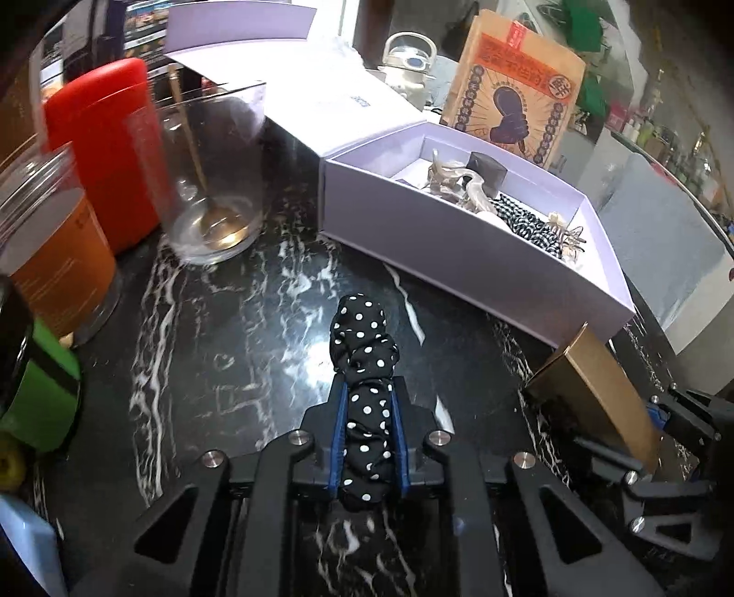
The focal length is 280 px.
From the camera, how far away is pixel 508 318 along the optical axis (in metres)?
0.168

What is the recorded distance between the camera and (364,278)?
17.7 centimetres

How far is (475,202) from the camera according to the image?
0.645 ft

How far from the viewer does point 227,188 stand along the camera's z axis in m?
0.135

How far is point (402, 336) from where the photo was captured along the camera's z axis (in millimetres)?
153

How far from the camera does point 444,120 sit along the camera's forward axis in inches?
11.34

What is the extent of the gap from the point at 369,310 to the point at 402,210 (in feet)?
0.215

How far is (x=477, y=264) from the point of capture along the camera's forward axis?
15.6 centimetres

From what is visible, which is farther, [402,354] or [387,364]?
[402,354]

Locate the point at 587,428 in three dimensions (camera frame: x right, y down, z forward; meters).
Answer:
(0.117, 0.062, 0.105)

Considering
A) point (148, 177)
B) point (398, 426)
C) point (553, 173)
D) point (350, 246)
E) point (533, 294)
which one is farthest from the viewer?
point (553, 173)

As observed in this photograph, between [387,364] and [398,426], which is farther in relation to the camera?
[387,364]

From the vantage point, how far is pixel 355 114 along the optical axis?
0.646 ft

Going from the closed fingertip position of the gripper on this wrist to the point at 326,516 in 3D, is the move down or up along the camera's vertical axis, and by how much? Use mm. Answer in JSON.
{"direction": "down", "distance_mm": 49}

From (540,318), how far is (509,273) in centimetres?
4.0

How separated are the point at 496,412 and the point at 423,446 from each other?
7.6cm

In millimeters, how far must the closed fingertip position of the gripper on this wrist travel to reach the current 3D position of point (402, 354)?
28

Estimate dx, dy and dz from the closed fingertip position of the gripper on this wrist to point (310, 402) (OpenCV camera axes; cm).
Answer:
(-2.5, 0.8, -0.7)

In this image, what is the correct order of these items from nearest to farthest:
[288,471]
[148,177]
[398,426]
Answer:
[288,471] → [398,426] → [148,177]

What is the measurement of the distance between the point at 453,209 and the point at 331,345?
96 mm

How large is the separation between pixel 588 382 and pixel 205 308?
0.208m

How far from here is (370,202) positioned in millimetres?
162

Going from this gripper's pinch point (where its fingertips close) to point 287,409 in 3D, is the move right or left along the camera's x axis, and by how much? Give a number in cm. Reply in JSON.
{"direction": "left", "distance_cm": 3.5}

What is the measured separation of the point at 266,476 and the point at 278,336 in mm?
89

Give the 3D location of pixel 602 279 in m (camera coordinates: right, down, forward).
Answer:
(0.191, -0.025, 0.167)

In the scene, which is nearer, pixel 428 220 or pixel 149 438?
pixel 149 438

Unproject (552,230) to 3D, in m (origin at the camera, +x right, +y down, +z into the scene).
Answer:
(0.183, -0.079, 0.225)
